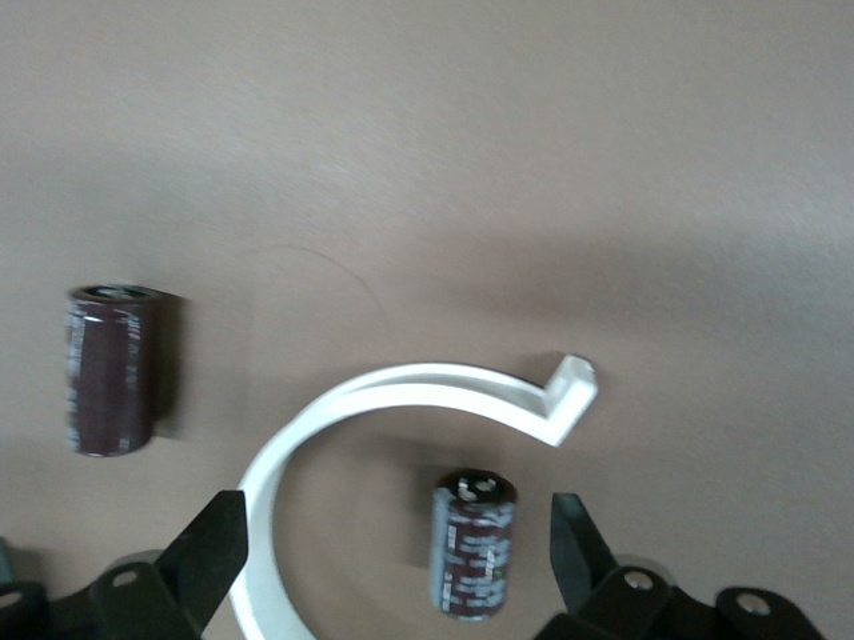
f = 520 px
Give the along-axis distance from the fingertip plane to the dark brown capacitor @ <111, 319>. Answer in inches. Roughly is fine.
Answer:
1
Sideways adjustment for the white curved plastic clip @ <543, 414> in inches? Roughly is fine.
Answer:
right by 2
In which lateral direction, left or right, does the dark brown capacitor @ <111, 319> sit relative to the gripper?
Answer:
left
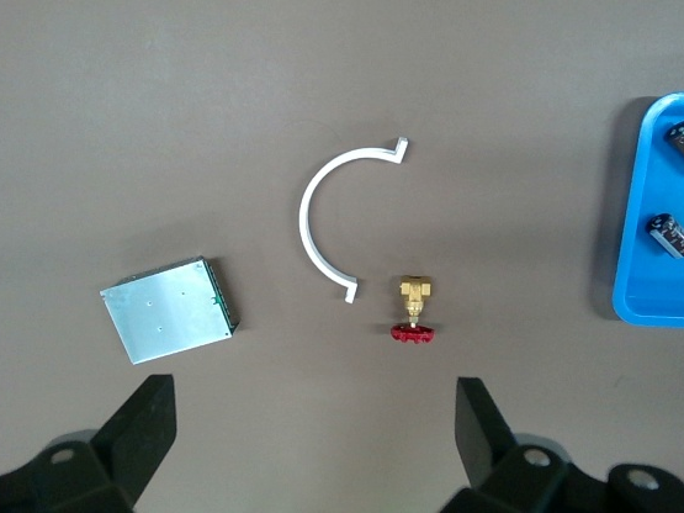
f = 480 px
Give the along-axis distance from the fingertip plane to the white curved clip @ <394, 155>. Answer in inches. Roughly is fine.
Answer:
15
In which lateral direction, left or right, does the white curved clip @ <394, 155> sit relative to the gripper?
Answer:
right
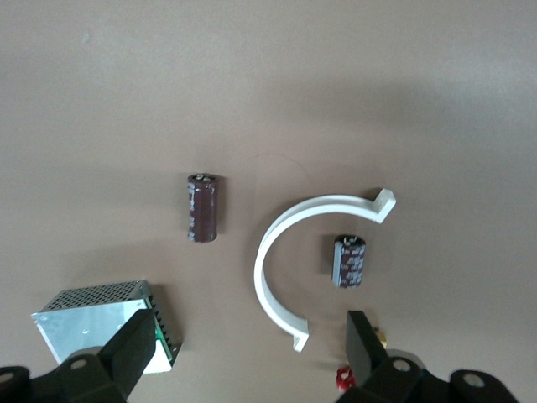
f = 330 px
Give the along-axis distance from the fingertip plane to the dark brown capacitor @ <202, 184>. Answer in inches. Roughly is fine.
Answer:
5
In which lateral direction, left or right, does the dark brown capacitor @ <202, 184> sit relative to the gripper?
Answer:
left
